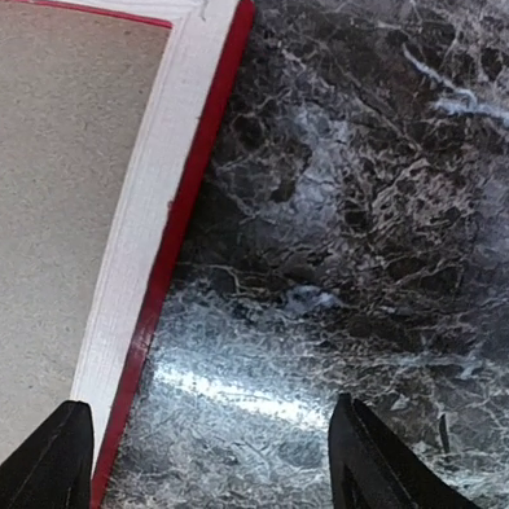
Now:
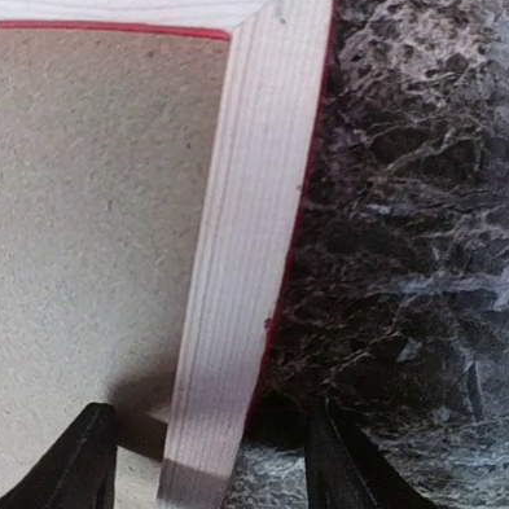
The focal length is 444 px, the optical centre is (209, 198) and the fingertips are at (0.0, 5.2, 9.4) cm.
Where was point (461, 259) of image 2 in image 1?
[440, 344]
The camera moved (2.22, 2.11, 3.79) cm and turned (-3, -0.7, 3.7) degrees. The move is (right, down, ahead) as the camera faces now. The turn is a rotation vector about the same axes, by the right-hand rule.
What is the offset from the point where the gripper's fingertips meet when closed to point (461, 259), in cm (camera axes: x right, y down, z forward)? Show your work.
Same point in image 1: (440, 344)
Lens distortion: too large to triangulate
Estimated depth ≈ 8.2 cm
Right of the camera ≈ 5.3 cm
Down from the camera ≈ 1.3 cm
From the fingertips = (right, down, depth) - fingertips = (5.3, 1.3, 8.2) - (0.0, 5.2, 9.4) = (5.3, -3.9, -1.2) cm
Would closing now pinch that exact spot? no
